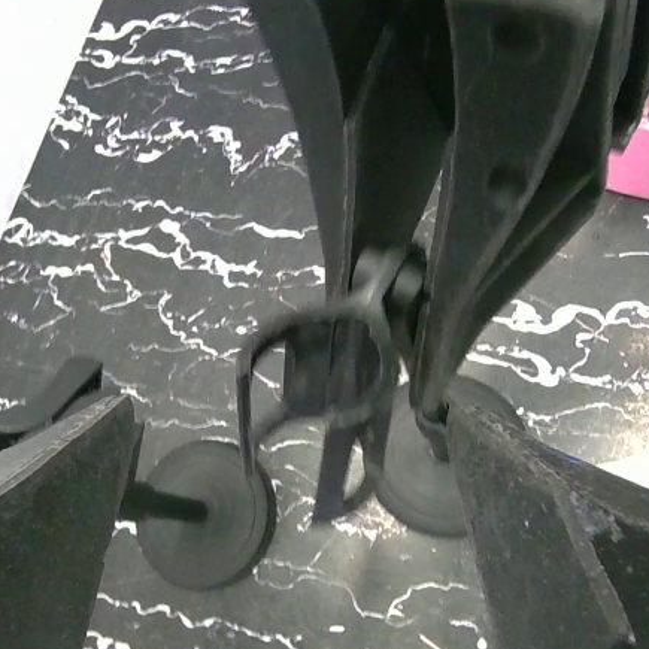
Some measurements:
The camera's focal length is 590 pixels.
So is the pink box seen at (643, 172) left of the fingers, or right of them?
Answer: Right.
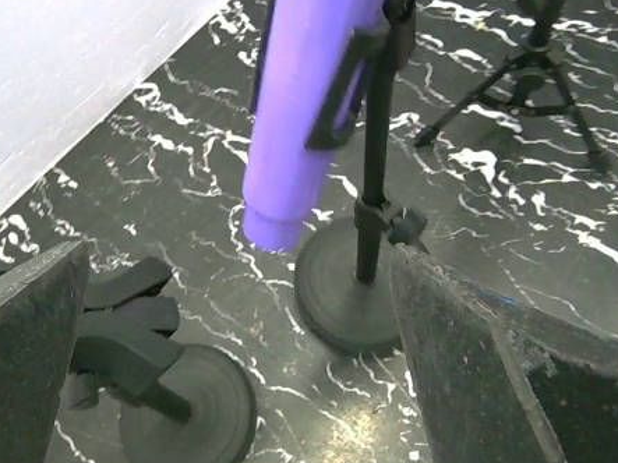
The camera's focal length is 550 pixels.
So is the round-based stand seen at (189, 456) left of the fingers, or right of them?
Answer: Left.
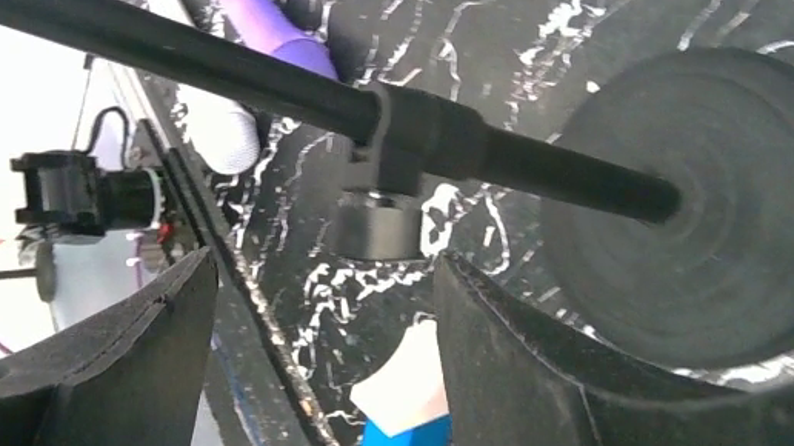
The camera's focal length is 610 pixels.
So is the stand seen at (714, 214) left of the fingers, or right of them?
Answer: Right.
